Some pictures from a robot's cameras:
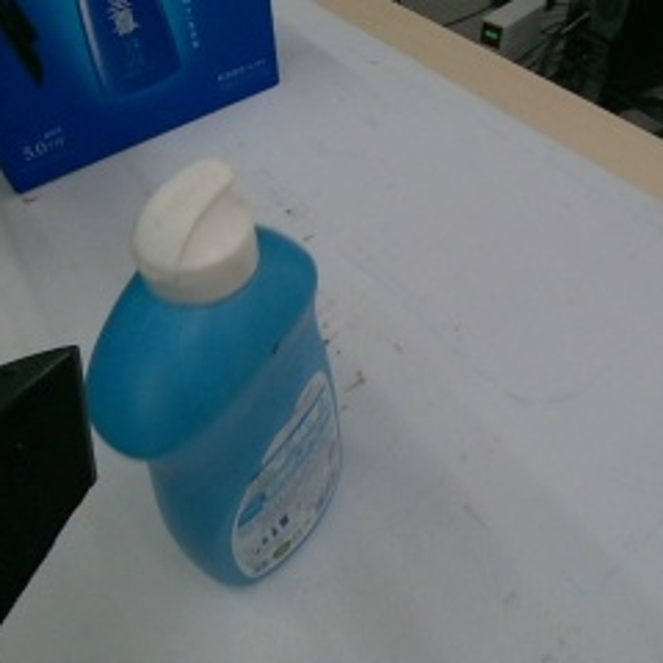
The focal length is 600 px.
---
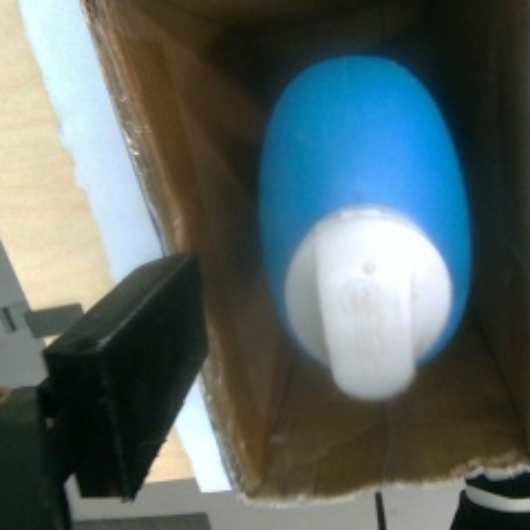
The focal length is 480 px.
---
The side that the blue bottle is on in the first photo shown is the left.
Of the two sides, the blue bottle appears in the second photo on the right.
